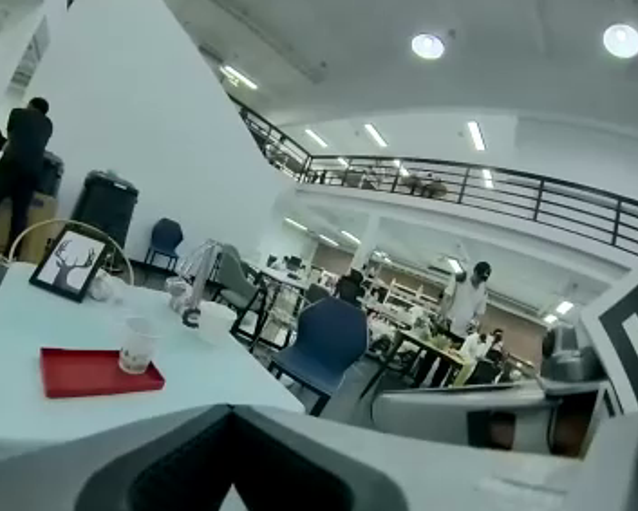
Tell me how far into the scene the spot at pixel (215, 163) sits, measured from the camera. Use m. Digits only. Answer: 3.538
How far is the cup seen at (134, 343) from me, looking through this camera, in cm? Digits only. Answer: 36.1
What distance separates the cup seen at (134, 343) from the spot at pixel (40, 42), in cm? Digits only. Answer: 387.6
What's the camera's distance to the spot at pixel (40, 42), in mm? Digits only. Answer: 1548
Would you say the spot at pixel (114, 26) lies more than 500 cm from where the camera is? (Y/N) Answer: N
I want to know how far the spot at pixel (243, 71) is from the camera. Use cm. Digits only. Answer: 482.1
